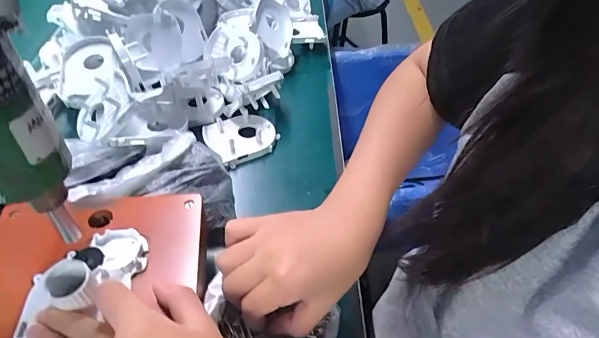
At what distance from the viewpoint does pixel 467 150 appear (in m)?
0.277

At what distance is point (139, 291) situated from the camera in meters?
0.274

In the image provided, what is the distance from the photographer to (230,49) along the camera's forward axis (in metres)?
0.513

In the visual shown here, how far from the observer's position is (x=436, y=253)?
26.3 centimetres

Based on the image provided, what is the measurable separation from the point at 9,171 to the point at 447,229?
0.810 ft

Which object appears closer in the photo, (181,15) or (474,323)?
(474,323)

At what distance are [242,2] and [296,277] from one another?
0.490 m

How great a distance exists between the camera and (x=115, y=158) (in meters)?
0.415

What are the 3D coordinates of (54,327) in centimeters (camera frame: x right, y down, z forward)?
(-14.8, 9.6, 24.1)

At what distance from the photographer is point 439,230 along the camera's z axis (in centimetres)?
26.3

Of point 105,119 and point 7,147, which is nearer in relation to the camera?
point 7,147

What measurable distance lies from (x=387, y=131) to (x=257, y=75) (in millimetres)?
210

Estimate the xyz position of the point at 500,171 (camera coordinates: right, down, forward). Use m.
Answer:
(0.125, 0.002, 0.246)

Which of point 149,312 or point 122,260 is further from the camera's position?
point 122,260

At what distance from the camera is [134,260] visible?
0.915ft

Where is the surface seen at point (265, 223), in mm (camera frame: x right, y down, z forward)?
(-26, 41, 302)

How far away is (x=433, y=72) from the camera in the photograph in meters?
0.354

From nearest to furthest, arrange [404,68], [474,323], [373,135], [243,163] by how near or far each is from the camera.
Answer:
1. [474,323]
2. [373,135]
3. [404,68]
4. [243,163]

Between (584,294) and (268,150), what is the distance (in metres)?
0.324

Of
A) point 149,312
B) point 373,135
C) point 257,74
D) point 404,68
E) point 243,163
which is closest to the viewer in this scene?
point 149,312

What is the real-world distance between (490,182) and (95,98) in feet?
1.300

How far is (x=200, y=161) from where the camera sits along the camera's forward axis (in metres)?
0.399
